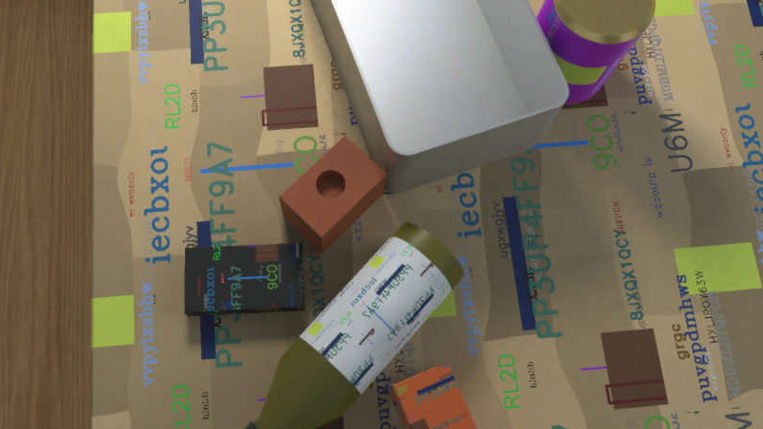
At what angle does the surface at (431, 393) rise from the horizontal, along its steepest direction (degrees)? 0°.
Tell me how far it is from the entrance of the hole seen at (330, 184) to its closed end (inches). 0.4 inches.
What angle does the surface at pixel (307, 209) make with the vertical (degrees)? 90°.
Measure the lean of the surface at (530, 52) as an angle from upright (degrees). 0°.
